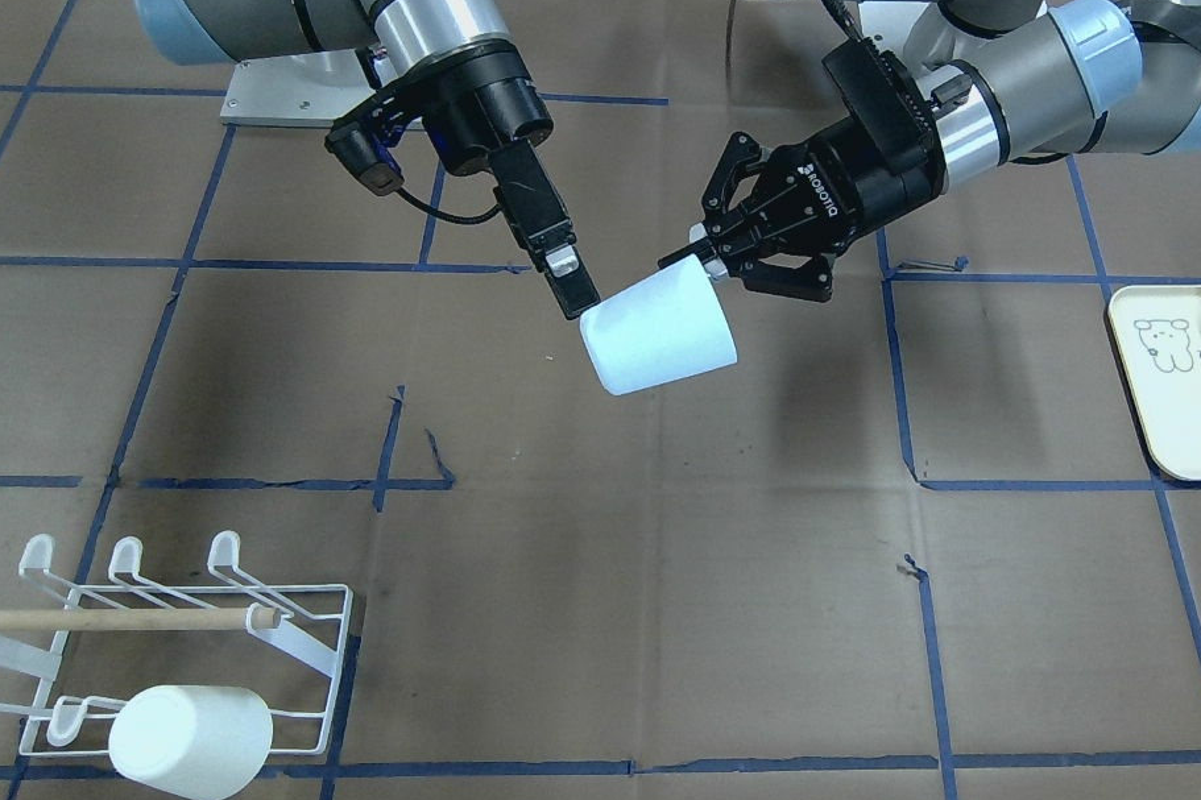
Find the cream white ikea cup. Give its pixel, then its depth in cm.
(197, 741), 58.9 cm
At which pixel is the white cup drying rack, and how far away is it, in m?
(120, 634), 0.765 m
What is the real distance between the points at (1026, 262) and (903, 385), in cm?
21.5
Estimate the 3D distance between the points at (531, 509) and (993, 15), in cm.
71.5
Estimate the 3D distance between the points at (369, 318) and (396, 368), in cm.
6.6
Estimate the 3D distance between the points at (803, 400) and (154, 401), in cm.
61.7
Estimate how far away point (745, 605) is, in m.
0.80
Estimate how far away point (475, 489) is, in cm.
84.2
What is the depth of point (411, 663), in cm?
76.6
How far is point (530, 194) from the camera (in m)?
0.52
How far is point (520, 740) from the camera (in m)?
0.74
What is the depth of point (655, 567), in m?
0.81
